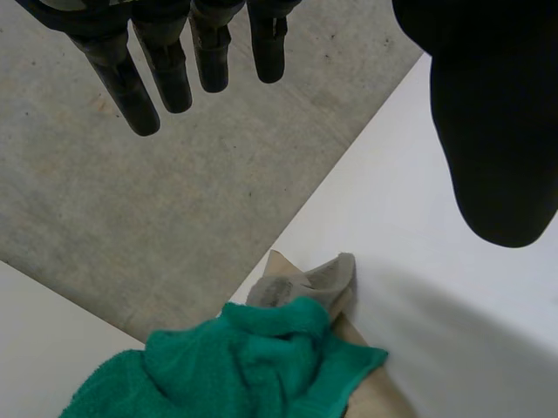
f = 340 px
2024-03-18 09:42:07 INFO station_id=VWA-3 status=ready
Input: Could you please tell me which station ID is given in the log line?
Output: The station ID is VWA-3.
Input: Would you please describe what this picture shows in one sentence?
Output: Black gripper fingers reach in from the top of the view, above white surfaces and a grey floor, with a green cloth and some grey and beige fabric bunched near the bottom.
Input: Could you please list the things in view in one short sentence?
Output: In view are black gripper fingers, a green cloth, grey and beige fabric, white surfaces and a grey floor.
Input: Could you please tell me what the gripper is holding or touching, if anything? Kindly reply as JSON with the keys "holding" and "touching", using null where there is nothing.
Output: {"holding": null, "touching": null}
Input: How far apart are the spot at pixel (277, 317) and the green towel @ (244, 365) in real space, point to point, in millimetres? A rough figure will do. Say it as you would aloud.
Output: fifty-one millimetres
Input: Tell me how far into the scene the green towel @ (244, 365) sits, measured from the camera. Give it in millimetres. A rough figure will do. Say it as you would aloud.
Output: two hundred ninety-three millimetres
